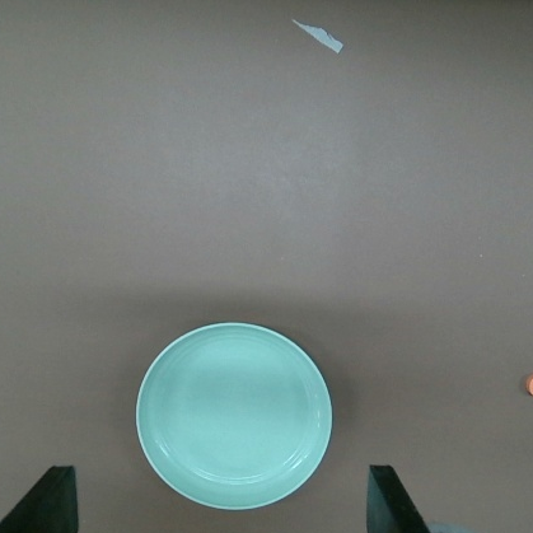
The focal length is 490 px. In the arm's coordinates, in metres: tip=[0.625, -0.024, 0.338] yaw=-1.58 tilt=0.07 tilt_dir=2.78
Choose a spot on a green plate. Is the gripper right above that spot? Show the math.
Green plate: at (234, 411)
Spot straight below the gripper: (253, 298)
Offset right in the picture ≈ -0.021 m
Offset up in the picture ≈ -0.118 m
Picture right, in the arm's axes = (cos(yaw), sin(yaw)) = (cos(-1.58), sin(-1.58)) = (-0.009, -1.000)
Picture up, in the arm's axes = (-sin(yaw), cos(yaw)) = (1.000, -0.009)
Move = offset right × picture right + offset up × picture up = -0.021 × (-0.009, -1.000) + (-0.118) × (1.000, -0.009) = (-0.118, 0.022) m
Target = tip + move = (0.625, -0.024) + (-0.118, 0.022) = (0.507, -0.002) m
Distance to move = √((-0.118)² + 0.022²) = 0.120 m
Lined up (within 0.02 m)? 0.120 ≥ 0.02, so no
